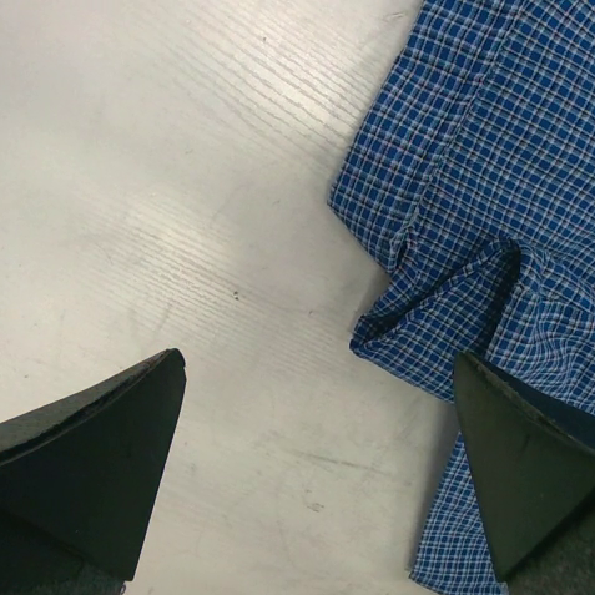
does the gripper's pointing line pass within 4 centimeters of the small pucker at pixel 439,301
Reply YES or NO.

NO

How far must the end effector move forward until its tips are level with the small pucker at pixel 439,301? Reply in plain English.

The fingertips would come level with the small pucker at pixel 439,301 after a forward move of 6.7 centimeters.

